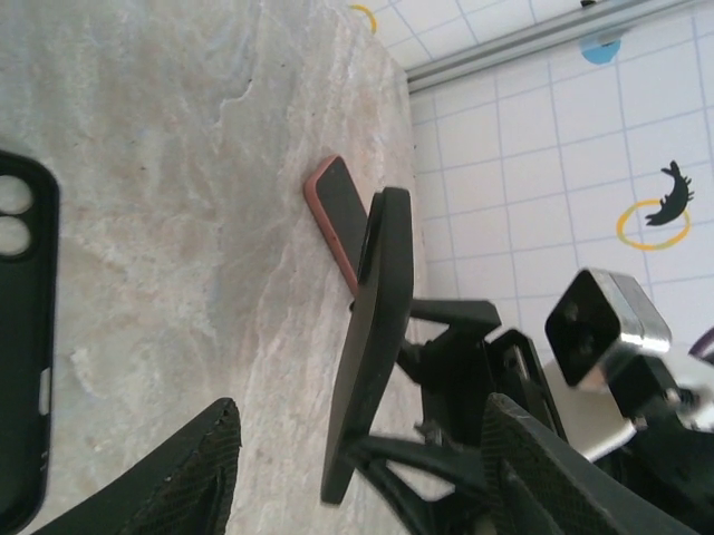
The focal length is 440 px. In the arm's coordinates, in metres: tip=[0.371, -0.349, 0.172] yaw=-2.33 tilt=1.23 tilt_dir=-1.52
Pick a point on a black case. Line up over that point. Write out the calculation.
Black case: at (22, 367)
Going straight down, the gripper lands: left of the picture
Error right in the picture ≈ 0.006 m
Error up in the picture ≈ 0.017 m
Picture right, in the arm's axes = (cos(yaw), sin(yaw)) = (cos(-2.33), sin(-2.33)) = (-0.688, -0.725)
Picture up, in the arm's axes = (-sin(yaw), cos(yaw)) = (0.725, -0.688)
Move = error right × picture right + error up × picture up = 0.006 × (-0.688, -0.725) + 0.017 × (0.725, -0.688) = (0.008, -0.016) m
Target = tip + move = (0.371, -0.349) + (0.008, -0.016) = (0.379, -0.365) m
Length of the move = √(0.008² + (-0.016)²) = 0.018 m
Lined up already (within 0.02 m)? 0.018 < 0.02, so yes
